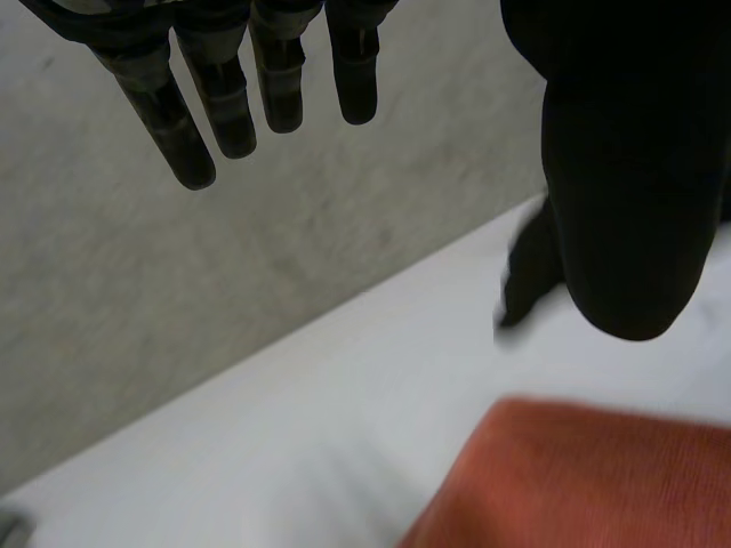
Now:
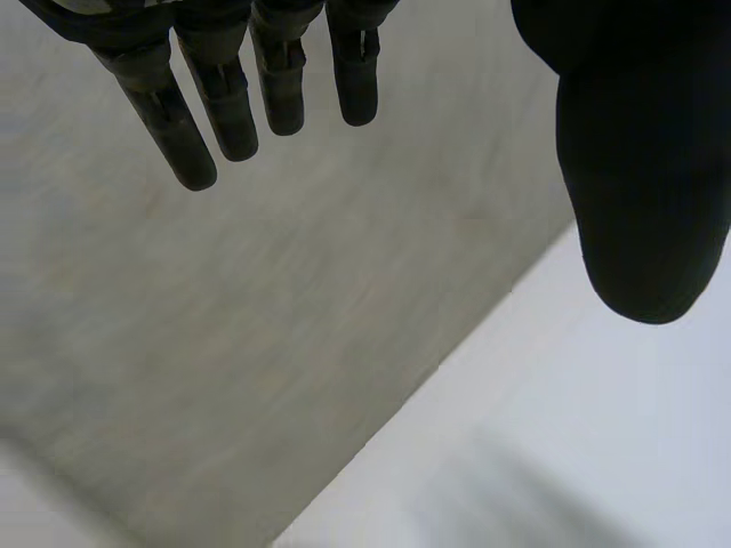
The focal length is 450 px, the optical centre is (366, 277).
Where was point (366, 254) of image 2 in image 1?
[179, 267]
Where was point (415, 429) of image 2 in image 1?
[167, 423]
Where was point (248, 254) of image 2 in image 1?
[68, 237]
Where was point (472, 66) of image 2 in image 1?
[320, 144]
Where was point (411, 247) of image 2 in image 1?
[222, 273]
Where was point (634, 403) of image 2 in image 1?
[283, 442]
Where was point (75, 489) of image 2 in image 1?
out of view
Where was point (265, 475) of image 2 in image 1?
[21, 433]
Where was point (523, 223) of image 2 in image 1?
[323, 280]
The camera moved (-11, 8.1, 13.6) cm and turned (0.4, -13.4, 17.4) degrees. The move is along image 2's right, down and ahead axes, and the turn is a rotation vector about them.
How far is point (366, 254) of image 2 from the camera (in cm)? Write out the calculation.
Match in image 1: (179, 267)
Lens distortion: small
Corrected for the turn = (179, 267) rotated by (-0.4, 13.4, -17.4) degrees = (297, 308)
Parallax in x = 297 - 366 = -69 px
Pixels from centre = 297 - 366 = -69 px
Depth = (focal length * move right - pixels from centre * move ahead) / parallax = (450 * (-11) - (-69) * 13.6) / (-69) = (-4950 - (-938.4)) / (-69) = -4011.6 / (-69) = 58.1 cm
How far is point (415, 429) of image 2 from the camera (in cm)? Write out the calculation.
Match in image 1: (167, 423)
Lens distortion: small
Corrected for the turn = (167, 423) rotated by (-0.4, 13.4, -17.4) degrees = (330, 452)
Parallax in x = 330 - 415 = -85 px
Pixels from centre = 330 - 366 = -36 px
Depth = (focal length * move right - pixels from centre * move ahead) / parallax = (450 * (-11) - (-36) * 13.6) / (-85) = (-4950 - (-489.6)) / (-85) = -4460.4 / (-85) = 52.5 cm
